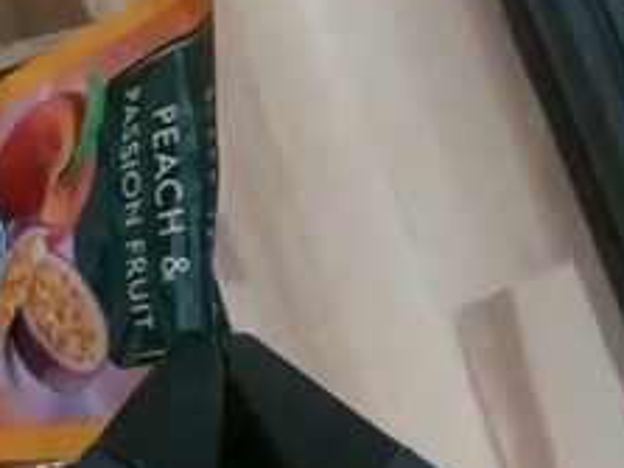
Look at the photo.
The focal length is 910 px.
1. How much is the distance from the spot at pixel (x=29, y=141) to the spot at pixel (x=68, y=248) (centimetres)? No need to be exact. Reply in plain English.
2 centimeters
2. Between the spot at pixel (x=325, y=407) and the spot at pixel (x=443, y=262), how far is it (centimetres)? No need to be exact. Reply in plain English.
It comes to 16 centimeters.
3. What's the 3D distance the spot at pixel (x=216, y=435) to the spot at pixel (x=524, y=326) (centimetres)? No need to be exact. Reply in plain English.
I get 18 centimeters.
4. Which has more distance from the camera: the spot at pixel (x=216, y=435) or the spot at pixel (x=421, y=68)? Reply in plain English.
The spot at pixel (x=421, y=68) sits farther back.
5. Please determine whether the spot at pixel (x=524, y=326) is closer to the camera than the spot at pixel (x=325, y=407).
no
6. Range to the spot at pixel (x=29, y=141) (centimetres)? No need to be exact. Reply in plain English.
That's 14 centimeters.
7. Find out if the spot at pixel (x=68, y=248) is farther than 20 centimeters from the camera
no
